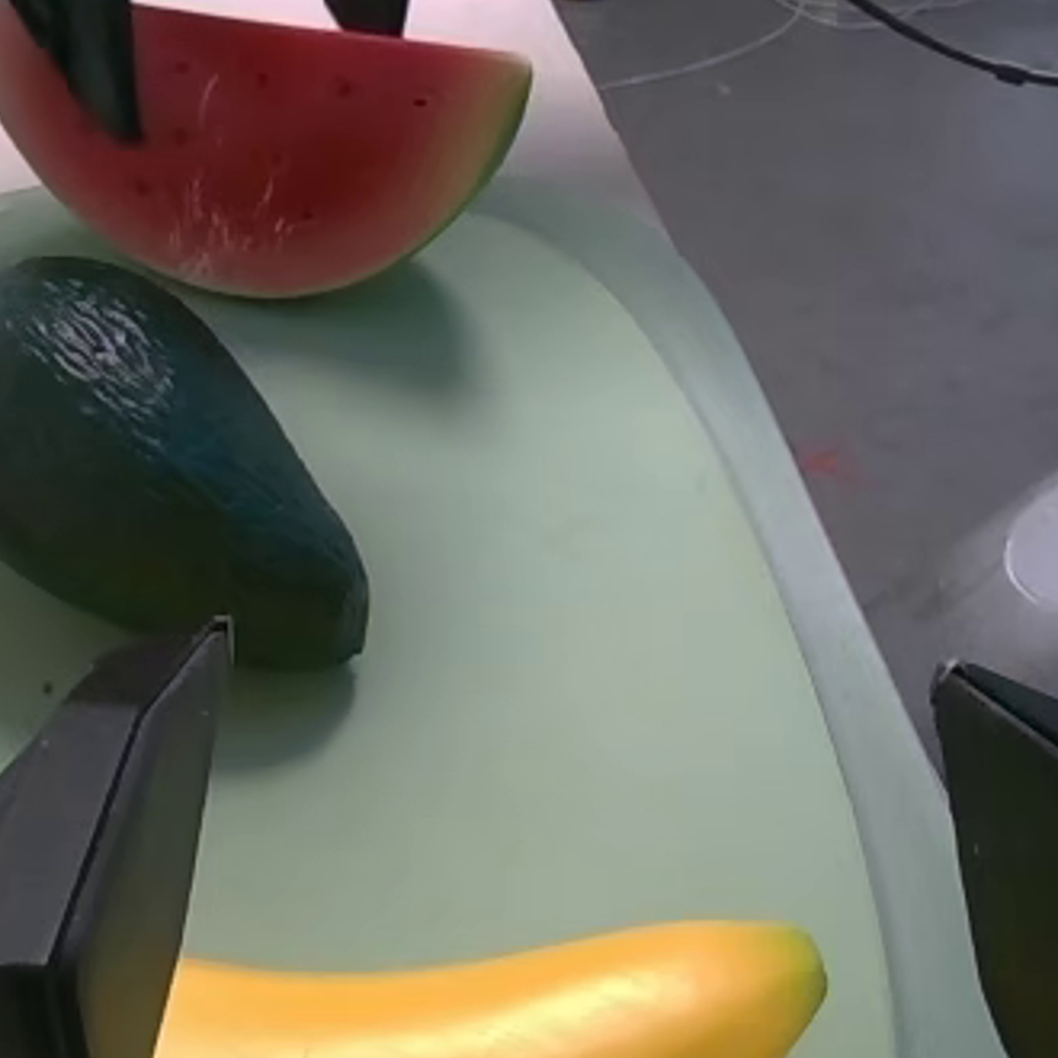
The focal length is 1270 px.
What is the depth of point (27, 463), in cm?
21.5
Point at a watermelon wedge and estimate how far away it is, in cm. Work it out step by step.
Location: (302, 155)
Endpoints: (204, 286), (243, 20)
Size in pixels = sqrt((243 - 204)^2 + (286 - 20)^2) = 269 px
Actual size: about 6.3 cm
Distance from the camera = focal length * actual size / size in pixels = 1270 * 6.3 / 269 = 29.7 cm
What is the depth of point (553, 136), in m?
0.383
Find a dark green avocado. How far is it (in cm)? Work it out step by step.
Location: (97, 434)
Endpoints: (32, 580), (252, 388)
Size in pixels = sqrt((252 - 32)^2 + (580 - 388)^2) = 292 px
Actual size: about 5.2 cm
Distance from the camera = focal length * actual size / size in pixels = 1270 * 5.2 / 292 = 22.6 cm
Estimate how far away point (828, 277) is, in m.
1.746
